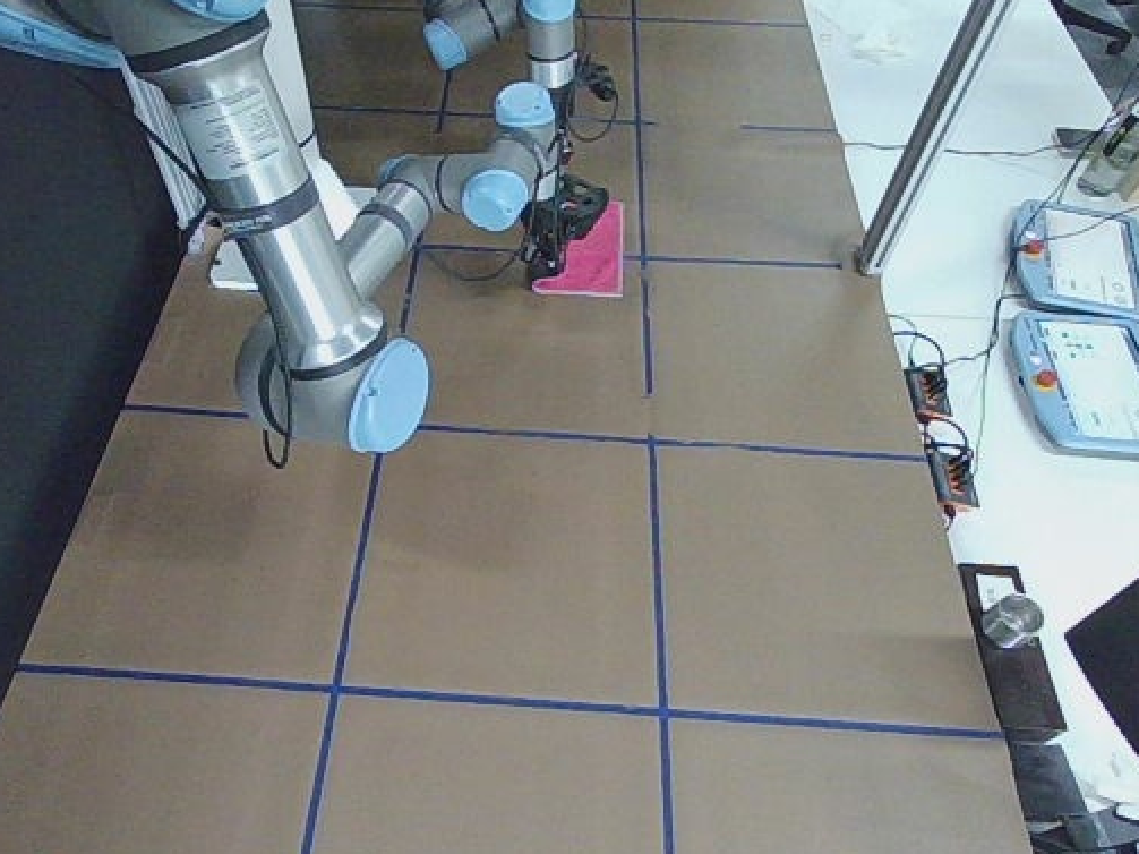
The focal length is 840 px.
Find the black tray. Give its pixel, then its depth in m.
(1020, 678), 1.071 m
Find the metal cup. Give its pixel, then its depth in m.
(1006, 624), 1.081 m
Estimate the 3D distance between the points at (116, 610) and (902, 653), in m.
1.006
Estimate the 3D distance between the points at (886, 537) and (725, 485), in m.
0.224
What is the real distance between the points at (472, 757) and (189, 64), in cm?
76.2
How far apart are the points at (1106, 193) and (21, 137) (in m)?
1.962
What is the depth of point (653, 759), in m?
0.978
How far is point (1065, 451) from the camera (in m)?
1.341
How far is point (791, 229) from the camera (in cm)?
151.6
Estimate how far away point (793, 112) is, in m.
1.727
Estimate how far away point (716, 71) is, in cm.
181.2
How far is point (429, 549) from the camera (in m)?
1.136
